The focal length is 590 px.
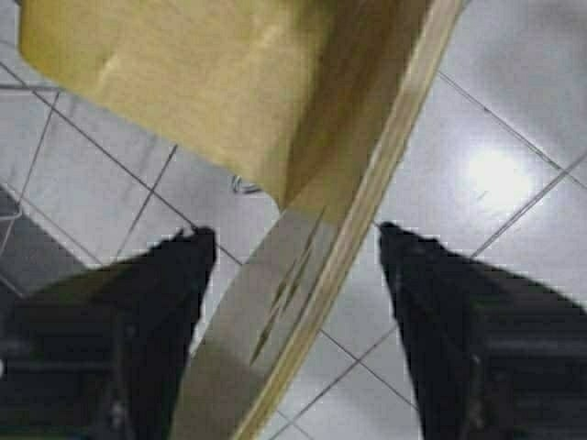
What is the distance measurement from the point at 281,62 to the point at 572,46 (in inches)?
19.65

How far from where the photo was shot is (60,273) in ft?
4.754

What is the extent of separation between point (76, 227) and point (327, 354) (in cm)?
64.5

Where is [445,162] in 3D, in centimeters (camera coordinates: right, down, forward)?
(21.5, -7.5, 101.6)

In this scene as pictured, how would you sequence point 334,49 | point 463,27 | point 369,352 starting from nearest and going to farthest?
point 334,49
point 463,27
point 369,352

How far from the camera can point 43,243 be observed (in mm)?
1420

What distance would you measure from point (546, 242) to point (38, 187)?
1091 mm

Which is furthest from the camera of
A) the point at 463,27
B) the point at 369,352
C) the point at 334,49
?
the point at 369,352

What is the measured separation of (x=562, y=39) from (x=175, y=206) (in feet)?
2.611

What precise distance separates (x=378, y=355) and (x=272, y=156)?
0.718 meters

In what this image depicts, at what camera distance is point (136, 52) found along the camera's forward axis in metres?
0.636

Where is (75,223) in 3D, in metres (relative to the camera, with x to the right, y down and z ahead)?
(-0.562, 0.039, 1.355)

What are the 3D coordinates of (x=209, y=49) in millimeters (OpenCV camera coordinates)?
(-117, -167, 626)

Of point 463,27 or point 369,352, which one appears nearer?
point 463,27

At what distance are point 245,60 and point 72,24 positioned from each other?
0.643 ft

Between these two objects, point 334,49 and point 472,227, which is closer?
point 334,49

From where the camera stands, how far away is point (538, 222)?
39.67 inches

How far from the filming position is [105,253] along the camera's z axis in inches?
53.79

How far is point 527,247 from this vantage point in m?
1.032

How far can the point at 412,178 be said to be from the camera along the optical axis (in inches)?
41.24

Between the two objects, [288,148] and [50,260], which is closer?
[288,148]

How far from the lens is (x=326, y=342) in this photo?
1.272 m

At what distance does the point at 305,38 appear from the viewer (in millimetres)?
605
